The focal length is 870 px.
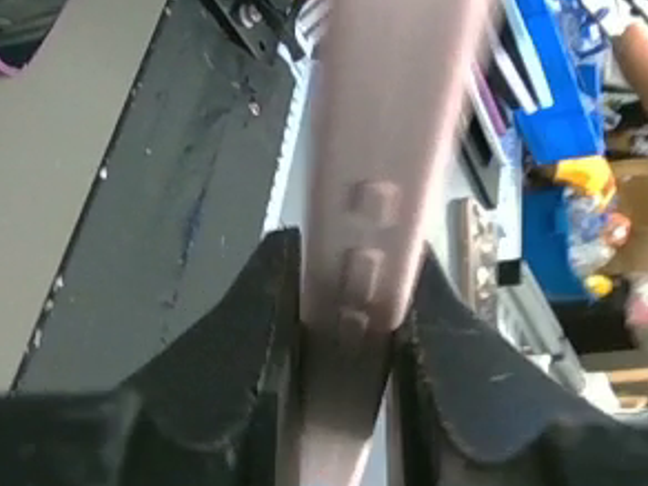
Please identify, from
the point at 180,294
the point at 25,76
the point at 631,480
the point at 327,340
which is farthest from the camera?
the point at 180,294

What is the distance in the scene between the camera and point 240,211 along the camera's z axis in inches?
17.82

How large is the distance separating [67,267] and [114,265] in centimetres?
2.6

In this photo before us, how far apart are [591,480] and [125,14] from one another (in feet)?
1.262

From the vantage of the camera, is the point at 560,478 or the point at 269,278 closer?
the point at 560,478

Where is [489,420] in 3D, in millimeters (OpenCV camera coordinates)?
(14, 14, 73)

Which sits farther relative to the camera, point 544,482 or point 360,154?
point 360,154

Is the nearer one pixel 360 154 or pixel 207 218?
pixel 360 154

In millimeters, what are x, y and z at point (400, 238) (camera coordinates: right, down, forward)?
(8, -1, 93)

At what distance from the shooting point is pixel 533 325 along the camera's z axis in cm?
90.8

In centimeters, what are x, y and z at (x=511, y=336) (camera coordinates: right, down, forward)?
(17.9, 8.7, 84.0)

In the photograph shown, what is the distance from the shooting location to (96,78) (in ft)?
1.214

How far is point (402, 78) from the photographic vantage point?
0.077 m

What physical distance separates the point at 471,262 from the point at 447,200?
0.058 metres

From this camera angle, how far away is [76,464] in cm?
4.3

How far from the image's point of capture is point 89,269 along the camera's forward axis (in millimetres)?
352

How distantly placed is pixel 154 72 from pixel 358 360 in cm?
32.1

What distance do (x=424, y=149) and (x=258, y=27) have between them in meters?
0.419

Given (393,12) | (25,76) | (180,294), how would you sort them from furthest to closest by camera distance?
(180,294) → (25,76) → (393,12)

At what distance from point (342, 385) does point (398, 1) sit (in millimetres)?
59

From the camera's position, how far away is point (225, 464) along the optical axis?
0.066 metres

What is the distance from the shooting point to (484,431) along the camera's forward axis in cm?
6.8

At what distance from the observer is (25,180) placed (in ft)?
1.078
